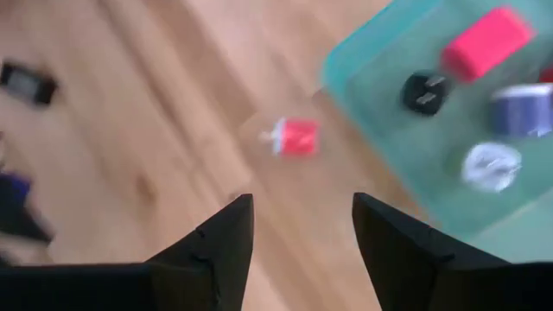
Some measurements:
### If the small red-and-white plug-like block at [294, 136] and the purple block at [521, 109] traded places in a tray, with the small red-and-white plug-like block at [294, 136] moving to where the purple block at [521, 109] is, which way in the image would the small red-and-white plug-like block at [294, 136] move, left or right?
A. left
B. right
B. right

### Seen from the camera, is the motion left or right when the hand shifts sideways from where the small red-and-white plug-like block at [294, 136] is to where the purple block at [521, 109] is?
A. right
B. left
A. right

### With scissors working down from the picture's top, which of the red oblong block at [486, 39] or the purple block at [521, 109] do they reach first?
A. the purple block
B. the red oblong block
B. the red oblong block

